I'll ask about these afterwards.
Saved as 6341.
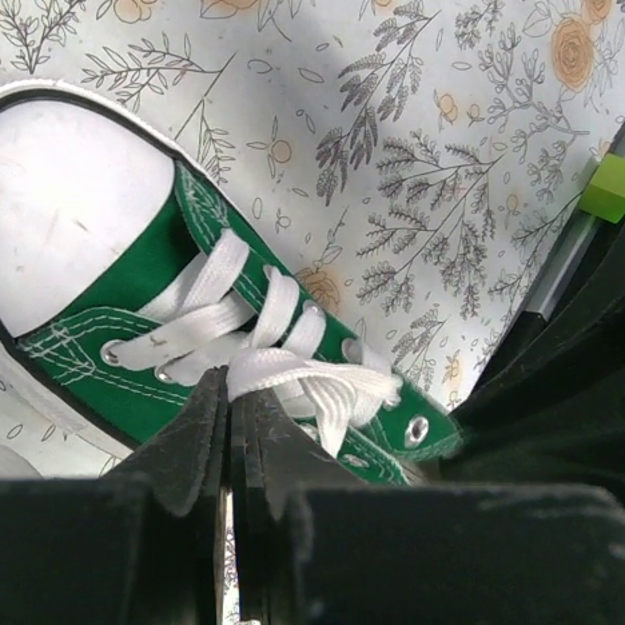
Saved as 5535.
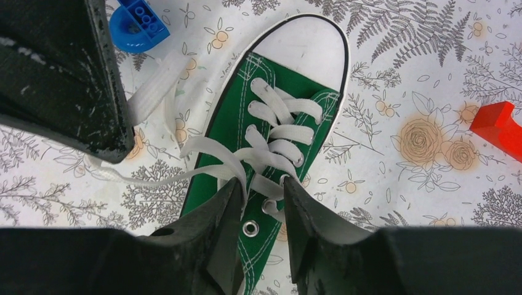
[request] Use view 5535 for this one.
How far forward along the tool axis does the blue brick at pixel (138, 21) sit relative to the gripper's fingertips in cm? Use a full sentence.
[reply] The forward offset of the blue brick at pixel (138, 21) from the gripper's fingertips along the gripper's axis is 12.4 cm.
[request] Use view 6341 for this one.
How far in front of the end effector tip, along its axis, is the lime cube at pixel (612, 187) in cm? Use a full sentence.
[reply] The fingertips would draw level with the lime cube at pixel (612, 187) after a forward move of 18.3 cm.
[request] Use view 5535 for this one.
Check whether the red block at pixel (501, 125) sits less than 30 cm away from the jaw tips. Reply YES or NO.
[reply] YES
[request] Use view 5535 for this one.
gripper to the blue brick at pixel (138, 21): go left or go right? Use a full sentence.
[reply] Measured against the claw, the blue brick at pixel (138, 21) lies left.
